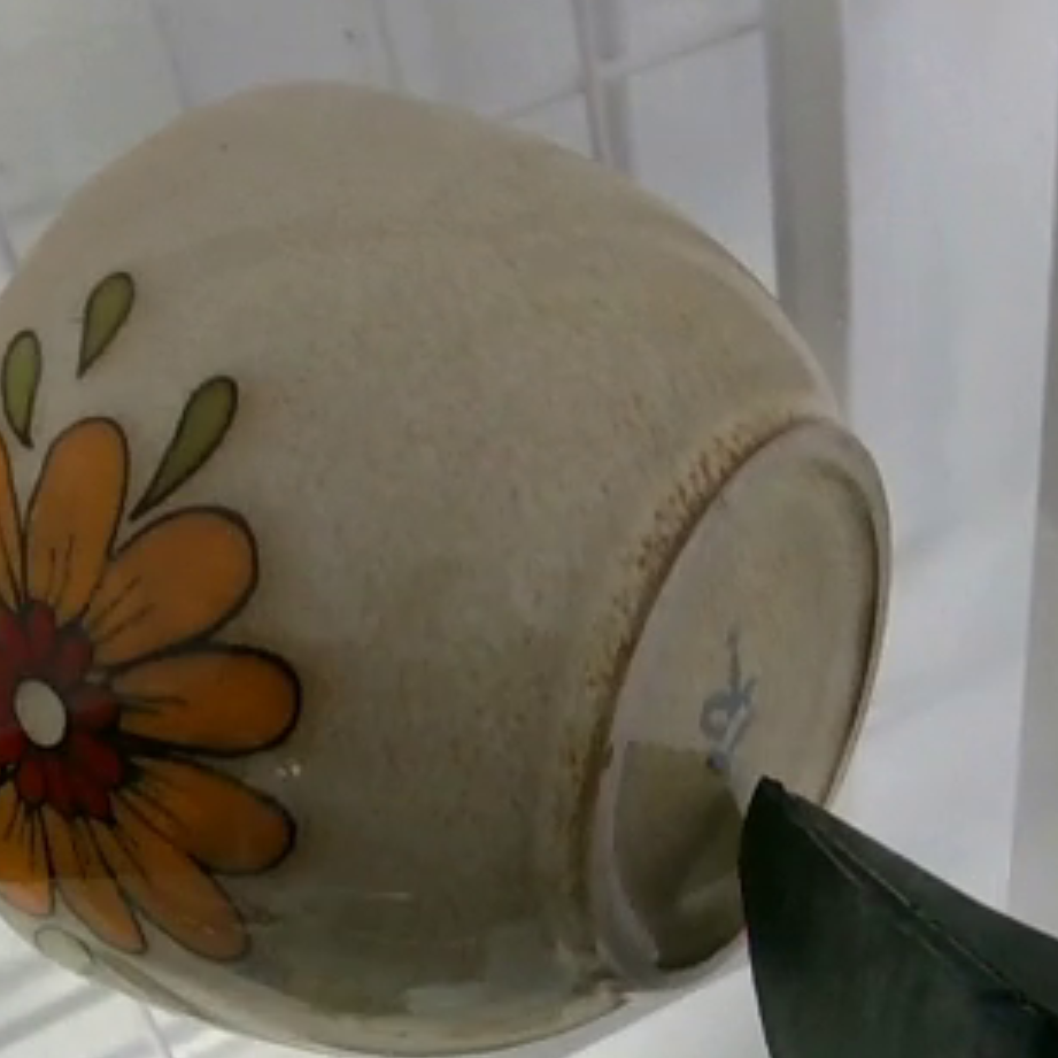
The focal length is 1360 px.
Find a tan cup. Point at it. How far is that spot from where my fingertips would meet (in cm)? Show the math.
Where the fingertips would meet: at (342, 820), depth ~ 14.9 cm
Tan cup: at (401, 539), depth ~ 10.6 cm
Ahead = object depth - fingertip depth = 10.6 - 14.9 = -4.3 cm
Right of the fingertips ~ 0.6 cm
Down from the fingertips ~ -2.7 cm
Straight-line distance = sqrt(ahead**2 + right**2 + down**2) = sqrt((-4.3)**2 + 0.6**2 + (-2.7)**2) = 5.1 cm
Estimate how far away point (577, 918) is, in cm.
11.6
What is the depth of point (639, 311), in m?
0.115
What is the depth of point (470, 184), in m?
0.119
